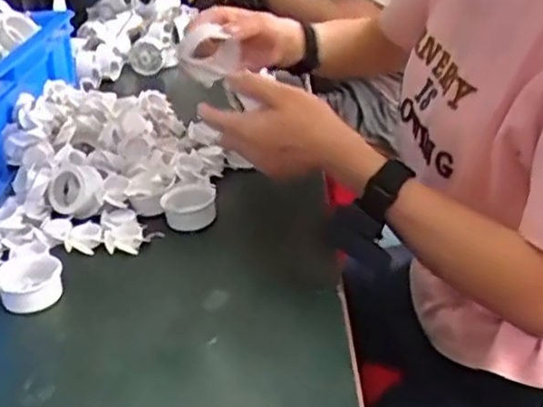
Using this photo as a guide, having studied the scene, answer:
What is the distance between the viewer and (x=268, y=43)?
69.7cm

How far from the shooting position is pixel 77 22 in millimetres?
1263

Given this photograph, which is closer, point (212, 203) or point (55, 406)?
point (55, 406)

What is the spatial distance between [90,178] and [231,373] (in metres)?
0.275

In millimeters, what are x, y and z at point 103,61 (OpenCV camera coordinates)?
(-245, -208, 1018)

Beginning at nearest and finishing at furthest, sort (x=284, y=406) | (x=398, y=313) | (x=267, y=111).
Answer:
1. (x=284, y=406)
2. (x=267, y=111)
3. (x=398, y=313)

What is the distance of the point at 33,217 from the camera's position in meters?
0.670

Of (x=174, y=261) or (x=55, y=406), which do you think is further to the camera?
(x=174, y=261)

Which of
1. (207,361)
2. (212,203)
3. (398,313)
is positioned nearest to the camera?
(207,361)

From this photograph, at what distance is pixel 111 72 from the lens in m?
1.026

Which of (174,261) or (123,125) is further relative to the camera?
(123,125)

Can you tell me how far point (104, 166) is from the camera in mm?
704

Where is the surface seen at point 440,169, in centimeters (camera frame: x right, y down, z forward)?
(15.5, -3.1, 64.1)

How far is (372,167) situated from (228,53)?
0.581ft

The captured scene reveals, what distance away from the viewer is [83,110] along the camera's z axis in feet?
2.566

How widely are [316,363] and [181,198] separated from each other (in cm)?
24.7

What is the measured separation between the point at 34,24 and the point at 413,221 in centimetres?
59.1

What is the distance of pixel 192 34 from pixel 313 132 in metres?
0.171

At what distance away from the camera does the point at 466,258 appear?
0.539 m

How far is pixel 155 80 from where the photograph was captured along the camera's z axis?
1.060 meters

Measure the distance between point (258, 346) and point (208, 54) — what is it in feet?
0.981

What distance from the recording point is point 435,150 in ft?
2.063

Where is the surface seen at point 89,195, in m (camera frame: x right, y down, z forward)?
(-0.177, -0.008, 0.674)
